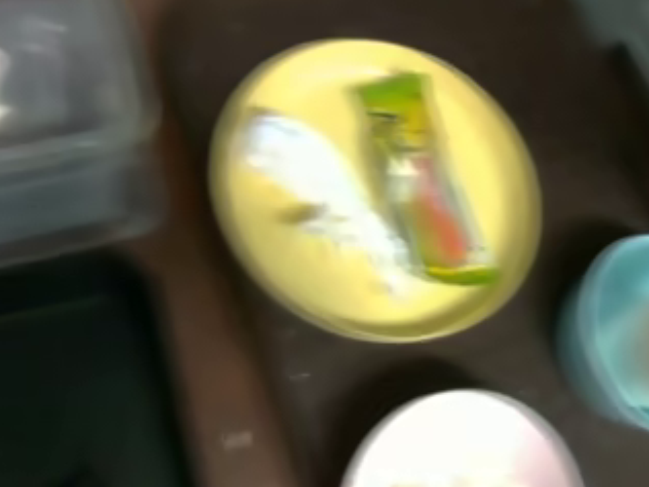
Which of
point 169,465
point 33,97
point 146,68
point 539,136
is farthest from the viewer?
point 539,136

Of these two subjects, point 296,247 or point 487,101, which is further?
point 487,101

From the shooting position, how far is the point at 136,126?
26.9 cm

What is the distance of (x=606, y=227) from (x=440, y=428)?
0.633 feet

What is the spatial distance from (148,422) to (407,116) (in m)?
0.222

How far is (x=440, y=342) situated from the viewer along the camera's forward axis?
374mm

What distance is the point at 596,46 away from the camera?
0.478m

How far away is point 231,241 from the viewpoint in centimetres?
34.5

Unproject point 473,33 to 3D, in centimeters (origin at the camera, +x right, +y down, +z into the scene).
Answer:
(10.4, -14.6, 45.4)

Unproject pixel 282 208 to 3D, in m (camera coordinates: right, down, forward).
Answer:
(-0.022, -0.019, 0.376)

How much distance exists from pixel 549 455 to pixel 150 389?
0.199 m

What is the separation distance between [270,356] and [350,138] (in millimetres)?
138

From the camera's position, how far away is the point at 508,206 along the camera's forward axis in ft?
1.320

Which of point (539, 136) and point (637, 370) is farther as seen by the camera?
point (539, 136)

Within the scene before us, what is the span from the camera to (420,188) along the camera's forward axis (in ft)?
1.283

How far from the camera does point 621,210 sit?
436 mm

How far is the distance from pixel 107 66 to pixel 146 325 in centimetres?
12.5

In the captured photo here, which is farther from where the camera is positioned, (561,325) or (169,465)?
(561,325)

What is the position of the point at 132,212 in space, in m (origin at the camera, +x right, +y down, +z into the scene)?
(-0.095, -0.016, 0.357)

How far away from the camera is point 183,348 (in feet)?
1.125

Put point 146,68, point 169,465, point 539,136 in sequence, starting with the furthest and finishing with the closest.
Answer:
point 539,136 > point 146,68 > point 169,465

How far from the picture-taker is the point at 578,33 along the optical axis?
0.478 meters

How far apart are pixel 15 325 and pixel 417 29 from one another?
0.968 ft
